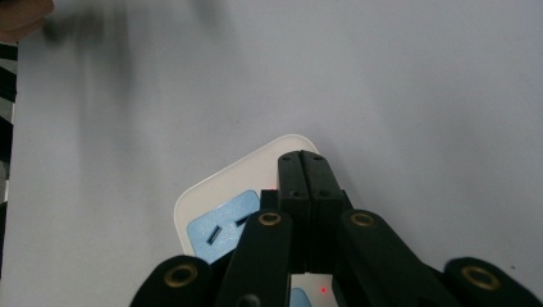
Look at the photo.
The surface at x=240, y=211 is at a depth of 5 inches.
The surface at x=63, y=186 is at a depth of 7 inches.
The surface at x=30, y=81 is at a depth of 9 inches.
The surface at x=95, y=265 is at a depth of 6 inches.
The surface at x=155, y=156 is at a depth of 7 inches.
